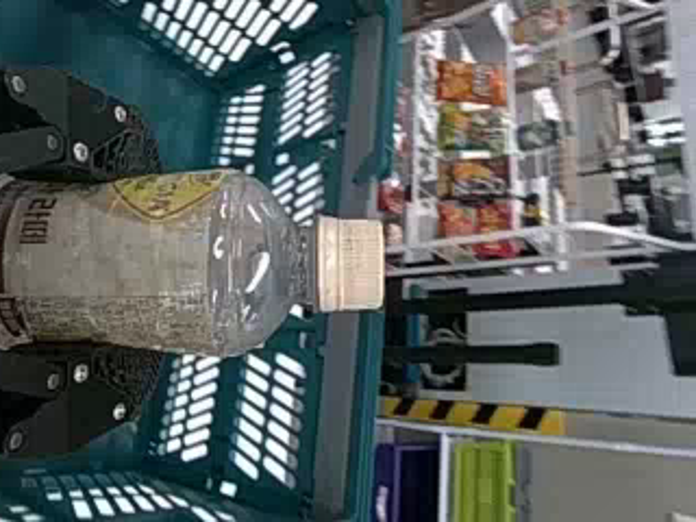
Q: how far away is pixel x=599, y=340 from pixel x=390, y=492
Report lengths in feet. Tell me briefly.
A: Close to 3.2 feet.
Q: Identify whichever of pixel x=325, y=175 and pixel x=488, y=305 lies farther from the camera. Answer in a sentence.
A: Pixel x=488, y=305 is farther.
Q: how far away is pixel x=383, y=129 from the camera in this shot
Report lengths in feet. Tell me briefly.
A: Close to 1.2 feet.
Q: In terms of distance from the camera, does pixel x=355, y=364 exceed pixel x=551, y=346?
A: No.
